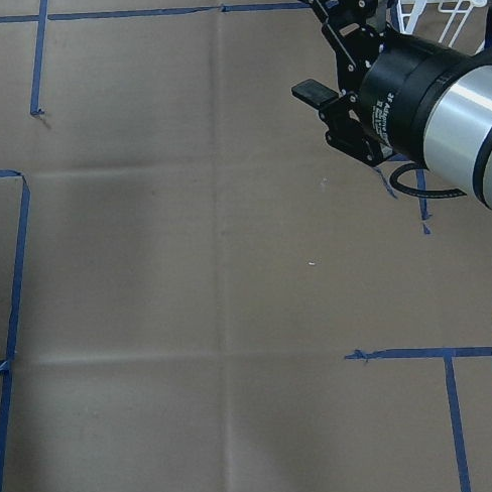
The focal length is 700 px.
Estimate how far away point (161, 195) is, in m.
0.873
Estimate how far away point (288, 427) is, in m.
0.749
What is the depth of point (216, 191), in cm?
86.9
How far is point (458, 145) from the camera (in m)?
0.399
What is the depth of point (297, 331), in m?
0.794
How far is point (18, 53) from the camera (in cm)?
97.4
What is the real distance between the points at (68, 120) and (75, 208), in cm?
12.7
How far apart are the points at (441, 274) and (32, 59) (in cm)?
59.7
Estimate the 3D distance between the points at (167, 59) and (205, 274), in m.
0.304
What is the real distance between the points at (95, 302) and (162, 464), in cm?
19.4
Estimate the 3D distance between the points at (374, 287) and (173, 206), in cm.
25.6
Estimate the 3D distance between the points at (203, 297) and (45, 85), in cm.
36.2
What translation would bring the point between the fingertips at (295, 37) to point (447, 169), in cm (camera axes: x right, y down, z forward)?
6.9, 10.8, -15.2
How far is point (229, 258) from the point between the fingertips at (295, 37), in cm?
34.3
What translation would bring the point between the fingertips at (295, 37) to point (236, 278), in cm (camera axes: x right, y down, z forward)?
-3.6, 23.2, 25.8
